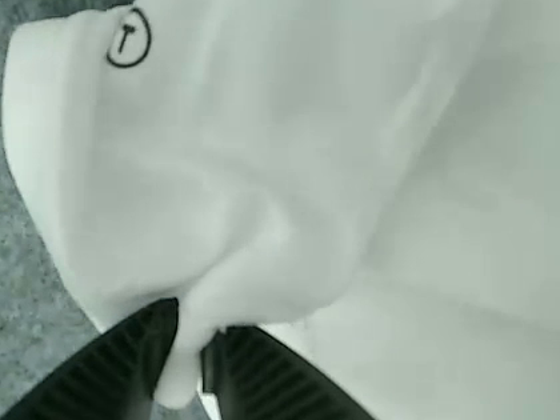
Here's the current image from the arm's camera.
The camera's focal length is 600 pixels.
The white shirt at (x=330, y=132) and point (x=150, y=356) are 59 mm apart.
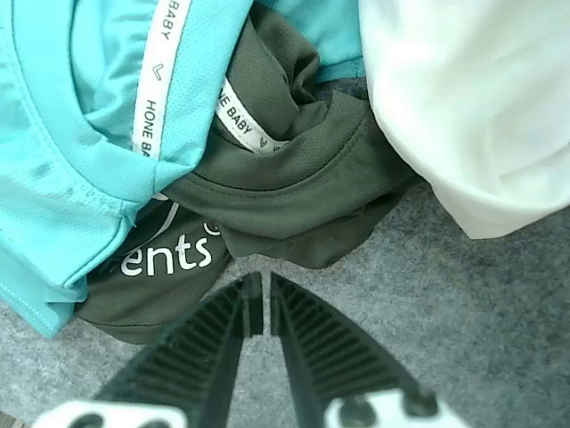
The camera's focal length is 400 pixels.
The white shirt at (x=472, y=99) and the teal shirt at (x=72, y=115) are 138 mm apart.
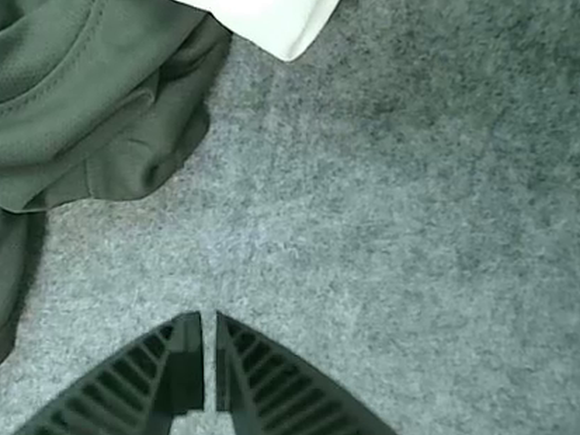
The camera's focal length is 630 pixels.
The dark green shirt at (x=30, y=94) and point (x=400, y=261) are 141 mm apart.
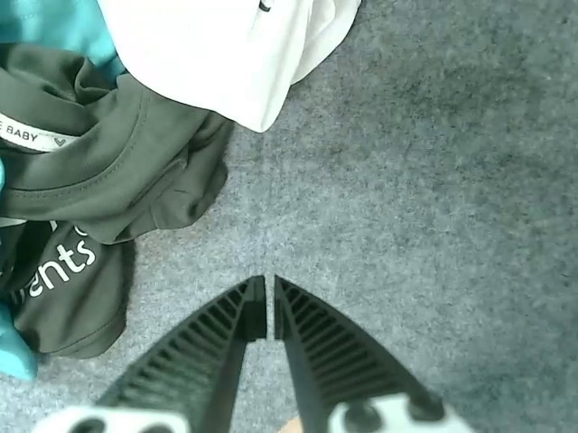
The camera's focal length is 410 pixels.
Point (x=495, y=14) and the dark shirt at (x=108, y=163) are 209 mm apart.
